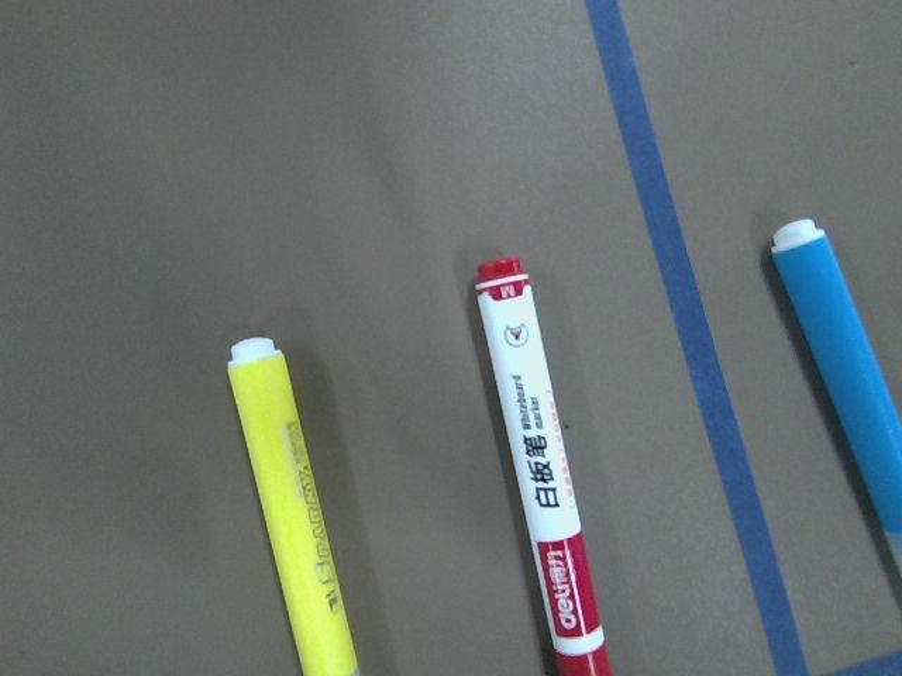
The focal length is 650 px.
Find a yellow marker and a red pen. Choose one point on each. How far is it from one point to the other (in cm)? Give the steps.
Yellow marker: at (298, 523), depth ≈ 17.1 cm
Red pen: at (543, 480), depth ≈ 17.2 cm
Gap in the image plane ≈ 6.5 cm
Depth gap = 17.2 - 17.1 = 0.1 cm
Total distance = sqrt(gap in the image plane^2 + depth gap^2) = sqrt(6.5^2 + 0.1^2) = 6.5 cm
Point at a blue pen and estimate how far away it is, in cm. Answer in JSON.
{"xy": [846, 354], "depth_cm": 17.7}
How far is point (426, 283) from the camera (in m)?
0.184
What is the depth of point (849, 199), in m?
0.190
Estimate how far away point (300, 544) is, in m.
0.171
